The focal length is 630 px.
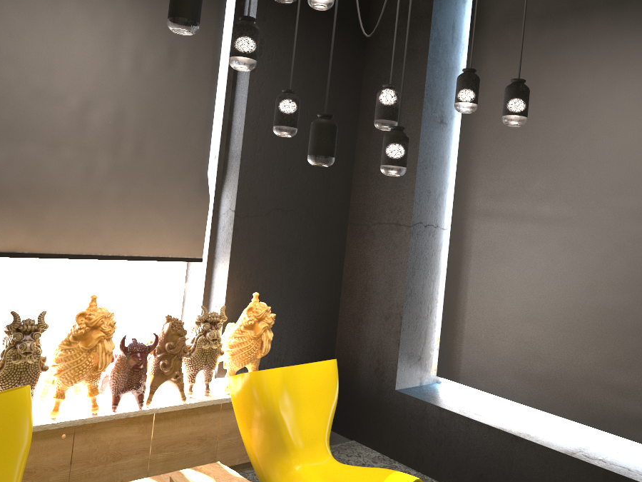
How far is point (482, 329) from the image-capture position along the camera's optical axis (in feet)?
15.4

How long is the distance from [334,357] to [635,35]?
3.24 metres

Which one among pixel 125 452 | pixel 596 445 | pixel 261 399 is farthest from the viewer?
pixel 596 445

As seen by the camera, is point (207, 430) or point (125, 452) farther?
point (207, 430)

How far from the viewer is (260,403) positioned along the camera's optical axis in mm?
3436

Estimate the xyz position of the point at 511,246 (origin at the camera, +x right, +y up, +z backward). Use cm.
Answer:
(137, -4, -453)

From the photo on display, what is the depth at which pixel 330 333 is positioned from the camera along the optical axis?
520 centimetres

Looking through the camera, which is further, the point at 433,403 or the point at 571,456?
the point at 433,403

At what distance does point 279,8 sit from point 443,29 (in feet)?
4.14

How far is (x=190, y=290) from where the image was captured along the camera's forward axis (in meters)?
4.77

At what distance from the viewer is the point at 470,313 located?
477 centimetres

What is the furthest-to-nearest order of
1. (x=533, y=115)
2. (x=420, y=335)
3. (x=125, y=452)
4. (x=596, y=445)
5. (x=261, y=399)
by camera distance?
(x=420, y=335) → (x=533, y=115) → (x=596, y=445) → (x=125, y=452) → (x=261, y=399)

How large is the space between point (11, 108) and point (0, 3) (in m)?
0.59

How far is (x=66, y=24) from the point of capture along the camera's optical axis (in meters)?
3.79

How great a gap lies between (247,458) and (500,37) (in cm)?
350

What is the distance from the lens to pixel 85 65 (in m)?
3.89

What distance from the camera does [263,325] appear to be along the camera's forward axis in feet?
13.5

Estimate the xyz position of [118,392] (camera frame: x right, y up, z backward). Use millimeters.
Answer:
(-1121, -834, -3619)

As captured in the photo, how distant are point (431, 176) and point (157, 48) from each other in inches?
86.0

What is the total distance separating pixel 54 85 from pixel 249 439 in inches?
93.0

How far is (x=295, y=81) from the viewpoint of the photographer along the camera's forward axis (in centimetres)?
469

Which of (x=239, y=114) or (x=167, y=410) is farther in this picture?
(x=239, y=114)

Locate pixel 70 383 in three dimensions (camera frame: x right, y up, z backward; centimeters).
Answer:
(-131, -74, -342)
